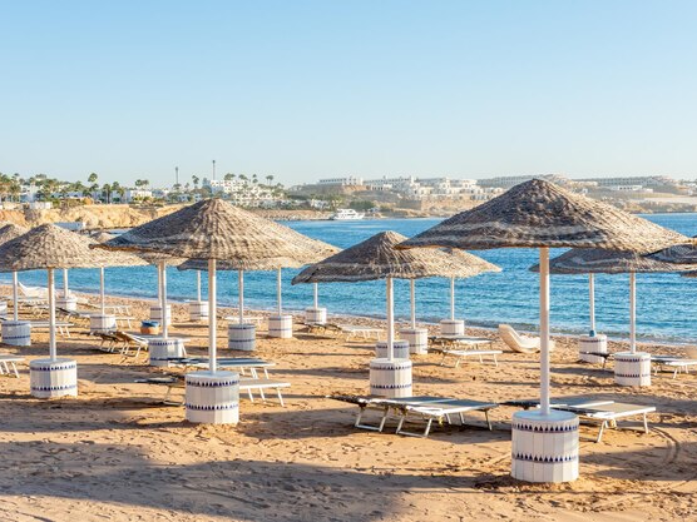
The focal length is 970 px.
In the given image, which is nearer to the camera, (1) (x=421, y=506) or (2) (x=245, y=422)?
(1) (x=421, y=506)

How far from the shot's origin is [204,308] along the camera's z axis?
2543cm

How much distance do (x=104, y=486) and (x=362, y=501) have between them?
2.10 m

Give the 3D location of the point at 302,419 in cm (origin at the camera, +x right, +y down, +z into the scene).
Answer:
(-51, 179, 1091)

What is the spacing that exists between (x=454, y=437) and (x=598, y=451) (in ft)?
4.73

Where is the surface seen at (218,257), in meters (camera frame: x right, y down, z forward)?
(-1.35, -0.04, 10.12)

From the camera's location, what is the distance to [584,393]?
1345 cm

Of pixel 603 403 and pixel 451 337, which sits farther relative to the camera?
pixel 451 337

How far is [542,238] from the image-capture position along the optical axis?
7913 mm

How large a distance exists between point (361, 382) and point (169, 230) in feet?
15.7

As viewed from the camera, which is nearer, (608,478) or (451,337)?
(608,478)

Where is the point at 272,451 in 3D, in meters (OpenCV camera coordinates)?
(-0.72, 1.81, 9.24)

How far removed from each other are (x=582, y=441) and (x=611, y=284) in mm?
50555

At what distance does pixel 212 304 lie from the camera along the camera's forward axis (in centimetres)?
1077

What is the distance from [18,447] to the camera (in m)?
9.25

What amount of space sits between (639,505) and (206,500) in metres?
3.33

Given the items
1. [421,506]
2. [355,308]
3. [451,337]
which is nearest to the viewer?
[421,506]

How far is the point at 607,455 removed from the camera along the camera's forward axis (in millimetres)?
9235

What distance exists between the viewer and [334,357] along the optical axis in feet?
57.4

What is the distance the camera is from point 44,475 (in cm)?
819

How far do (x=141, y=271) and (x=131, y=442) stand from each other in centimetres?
7066

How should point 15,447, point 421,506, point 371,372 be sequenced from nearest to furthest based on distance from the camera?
point 421,506 < point 15,447 < point 371,372

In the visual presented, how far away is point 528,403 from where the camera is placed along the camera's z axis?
30.9 ft
